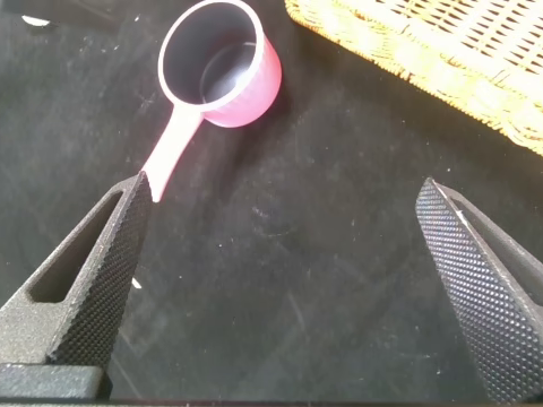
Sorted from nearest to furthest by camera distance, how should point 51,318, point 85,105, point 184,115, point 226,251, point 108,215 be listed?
point 51,318, point 108,215, point 184,115, point 226,251, point 85,105

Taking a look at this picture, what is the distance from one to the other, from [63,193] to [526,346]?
406 mm

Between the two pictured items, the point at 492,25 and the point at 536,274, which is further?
the point at 492,25

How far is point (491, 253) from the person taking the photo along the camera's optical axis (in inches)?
3.63

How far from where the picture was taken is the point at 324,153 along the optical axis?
0.283 metres

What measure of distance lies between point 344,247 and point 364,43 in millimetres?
145

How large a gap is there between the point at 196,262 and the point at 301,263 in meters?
0.092

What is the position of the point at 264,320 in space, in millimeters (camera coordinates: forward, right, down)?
(281, -6, 90)

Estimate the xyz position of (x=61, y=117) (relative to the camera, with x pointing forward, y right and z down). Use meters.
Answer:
(0.393, -0.231, -0.095)

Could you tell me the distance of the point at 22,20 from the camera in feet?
1.450

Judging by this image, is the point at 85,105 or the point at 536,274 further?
the point at 85,105

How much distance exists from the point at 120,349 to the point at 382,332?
22.9 centimetres

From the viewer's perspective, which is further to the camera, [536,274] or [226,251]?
[226,251]

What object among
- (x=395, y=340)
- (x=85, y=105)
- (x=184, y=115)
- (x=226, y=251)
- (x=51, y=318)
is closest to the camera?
(x=51, y=318)

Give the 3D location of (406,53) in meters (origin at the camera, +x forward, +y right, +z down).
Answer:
(0.235, 0.085, -0.094)

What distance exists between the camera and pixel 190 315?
0.304 meters

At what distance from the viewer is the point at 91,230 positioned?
0.097 metres

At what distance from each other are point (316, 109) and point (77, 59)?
11.22 inches

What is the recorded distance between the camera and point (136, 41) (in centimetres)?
37.0

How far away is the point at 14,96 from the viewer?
42.7cm

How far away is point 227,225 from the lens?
304 millimetres

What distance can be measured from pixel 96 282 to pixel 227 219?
0.716 ft

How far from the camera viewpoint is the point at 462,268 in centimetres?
10.2
